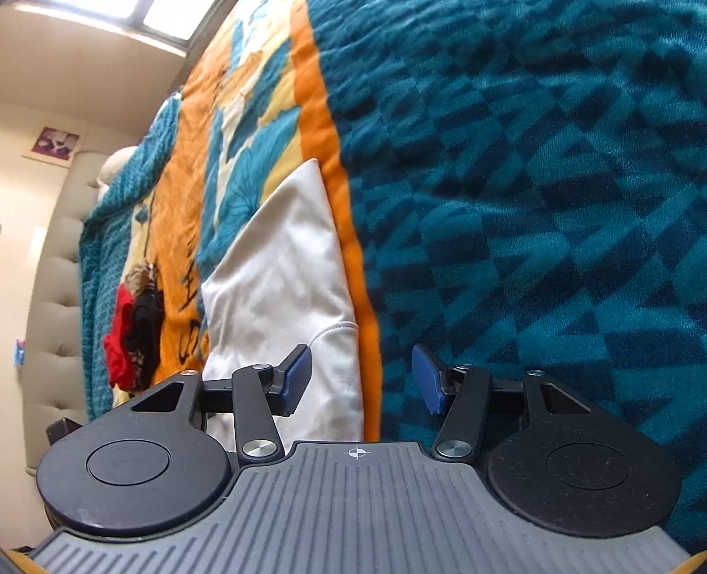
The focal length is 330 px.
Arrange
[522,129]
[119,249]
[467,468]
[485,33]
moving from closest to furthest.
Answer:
[467,468] < [522,129] < [485,33] < [119,249]

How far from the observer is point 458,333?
14.2 cm

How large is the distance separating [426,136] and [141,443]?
0.197 m

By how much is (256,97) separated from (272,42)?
0.149 m

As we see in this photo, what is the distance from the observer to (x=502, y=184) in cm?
14.1

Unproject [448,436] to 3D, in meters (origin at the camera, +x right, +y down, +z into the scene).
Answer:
(0.018, 0.033, 0.062)

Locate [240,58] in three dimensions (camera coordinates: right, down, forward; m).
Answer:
(-0.304, -0.556, 0.652)

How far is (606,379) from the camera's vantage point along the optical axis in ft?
0.285

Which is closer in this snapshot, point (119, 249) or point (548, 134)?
point (548, 134)

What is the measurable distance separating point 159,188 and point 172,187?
28.7 centimetres

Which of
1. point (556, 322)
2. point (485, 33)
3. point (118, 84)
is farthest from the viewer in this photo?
point (118, 84)

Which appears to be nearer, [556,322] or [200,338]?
[556,322]

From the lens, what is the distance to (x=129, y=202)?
3.932 ft

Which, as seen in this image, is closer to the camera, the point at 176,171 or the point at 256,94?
the point at 256,94

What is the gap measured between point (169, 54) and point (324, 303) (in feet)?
7.826

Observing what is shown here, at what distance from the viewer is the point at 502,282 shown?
0.432 feet

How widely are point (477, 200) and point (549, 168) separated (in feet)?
0.130

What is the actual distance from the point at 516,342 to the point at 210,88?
102.5 cm

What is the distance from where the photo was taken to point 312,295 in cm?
22.9

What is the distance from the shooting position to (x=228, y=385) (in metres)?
0.087

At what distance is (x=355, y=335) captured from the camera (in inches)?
7.46

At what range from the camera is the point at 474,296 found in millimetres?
141

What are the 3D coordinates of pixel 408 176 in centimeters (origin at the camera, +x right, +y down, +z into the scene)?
(2.8, -6.1, 18.9)
